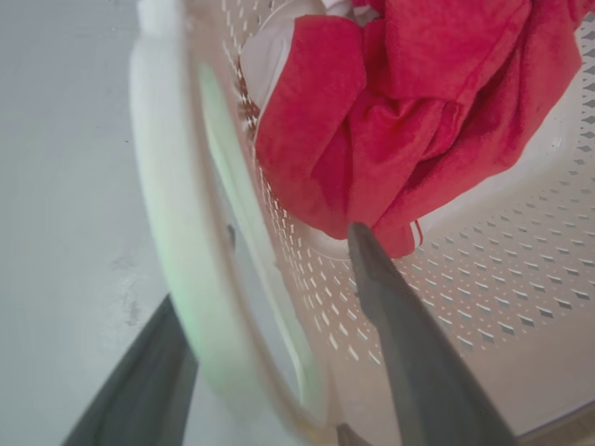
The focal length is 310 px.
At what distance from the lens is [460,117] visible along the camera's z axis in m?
0.17

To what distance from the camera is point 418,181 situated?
0.20 m

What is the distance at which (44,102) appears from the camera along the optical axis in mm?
209

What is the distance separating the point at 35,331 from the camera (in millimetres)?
261

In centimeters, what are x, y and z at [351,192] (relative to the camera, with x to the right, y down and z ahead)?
(3.3, -1.9, 18.6)

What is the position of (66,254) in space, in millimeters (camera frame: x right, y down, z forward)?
(-186, 26, 242)

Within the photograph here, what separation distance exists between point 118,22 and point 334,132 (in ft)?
0.55

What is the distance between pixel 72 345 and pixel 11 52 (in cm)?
23.6

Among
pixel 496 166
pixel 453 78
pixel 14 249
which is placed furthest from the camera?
pixel 14 249

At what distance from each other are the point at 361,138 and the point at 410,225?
0.10 metres

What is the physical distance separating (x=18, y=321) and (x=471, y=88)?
15.02 inches

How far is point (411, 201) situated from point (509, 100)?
80mm

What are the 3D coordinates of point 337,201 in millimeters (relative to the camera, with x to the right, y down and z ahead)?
(25, -14, 191)

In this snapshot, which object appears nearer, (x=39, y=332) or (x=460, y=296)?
(x=460, y=296)

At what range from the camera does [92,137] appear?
220 millimetres

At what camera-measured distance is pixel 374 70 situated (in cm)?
16.7

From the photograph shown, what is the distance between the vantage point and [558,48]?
0.499 feet

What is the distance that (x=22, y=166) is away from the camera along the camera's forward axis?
221mm

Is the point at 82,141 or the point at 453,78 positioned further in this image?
the point at 82,141

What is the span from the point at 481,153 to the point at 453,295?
0.321 feet

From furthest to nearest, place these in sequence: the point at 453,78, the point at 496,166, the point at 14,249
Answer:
the point at 14,249, the point at 496,166, the point at 453,78

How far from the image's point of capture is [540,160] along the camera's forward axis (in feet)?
0.86

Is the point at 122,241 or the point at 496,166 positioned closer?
the point at 496,166
